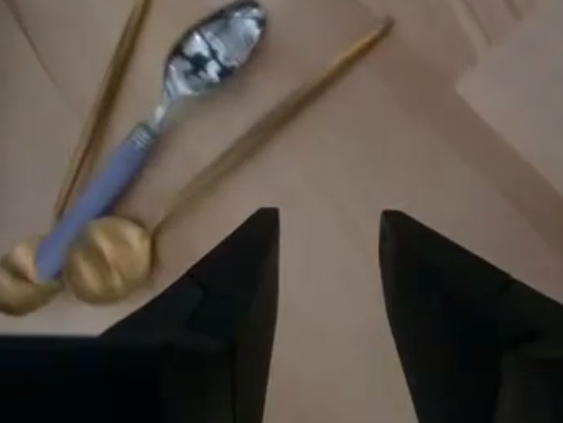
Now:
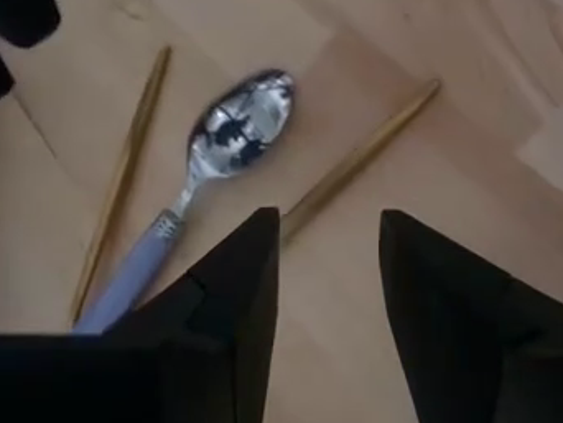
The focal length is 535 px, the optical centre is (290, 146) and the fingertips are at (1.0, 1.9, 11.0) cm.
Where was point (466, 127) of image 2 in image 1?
[412, 60]
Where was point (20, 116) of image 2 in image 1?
[18, 35]
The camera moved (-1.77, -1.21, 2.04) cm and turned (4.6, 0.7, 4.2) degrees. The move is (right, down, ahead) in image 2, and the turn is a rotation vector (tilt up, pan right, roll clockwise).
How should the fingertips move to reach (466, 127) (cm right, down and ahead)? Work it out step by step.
In image 1: (412, 60)
Lens distortion: small
Corrected for the turn = (412, 60) rotated by (-4.6, -0.7, -4.2) degrees = (399, 95)
Shift in x = 399 - 466 = -67 px
Pixels from centre = 399 - 290 = 109 px
Depth = (focal length * move right - pixels from centre * move ahead) / shift = (535 * (-1.77) - 109 * 2.04) / (-67) = (-946.95 - 222.36) / (-67) = -1169.31 / (-67) = 17.5 cm
Right of the camera = (x - centre x) * depth / focal length = (466 - 290) * 17.5 / 535 = 5.8 cm
Down from the camera = (y - centre y) * depth / focal length = (127 - 146) * 17.5 / 535 = -0.6 cm
Offset = (right, down, depth) - fingertips = (5.8, -0.6, 17.5) - (1.0, 1.9, 11.0) = (4.8, -2.5, 6.5) cm
Between the fingers? no
